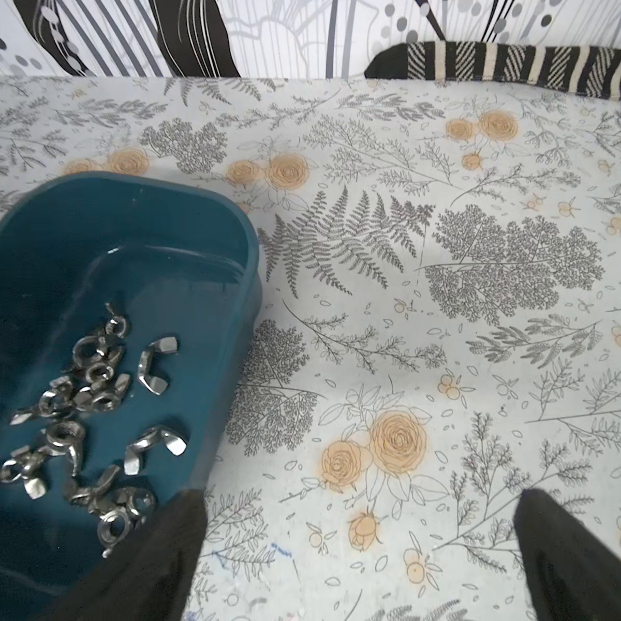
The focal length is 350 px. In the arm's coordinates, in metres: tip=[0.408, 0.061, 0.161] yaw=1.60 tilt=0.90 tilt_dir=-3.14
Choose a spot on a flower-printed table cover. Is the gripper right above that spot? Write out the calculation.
Flower-printed table cover: pixel (491, 345)
Going straight down, the gripper lands at: (355, 496)
Offset right in the picture: about 0.102 m
Offset up in the picture: about 0.096 m
Picture right, in the arm's axes = (cos(yaw), sin(yaw)) = (cos(1.60), sin(1.60)) = (-0.029, 1.000)
Picture up, in the arm's axes = (-sin(yaw), cos(yaw)) = (-1.000, -0.029)
Move = offset right * picture right + offset up * picture up = 0.102 * (-0.029, 1.000) + 0.096 * (-1.000, -0.029) = (-0.099, 0.099) m
New position = tip + move = (0.408, 0.061) + (-0.099, 0.099) = (0.309, 0.160) m
Length of the move = sqrt((-0.099)^2 + 0.099^2) = 0.140 m
Lined up (within 0.02 m)? 0.140 >= 0.02, so no
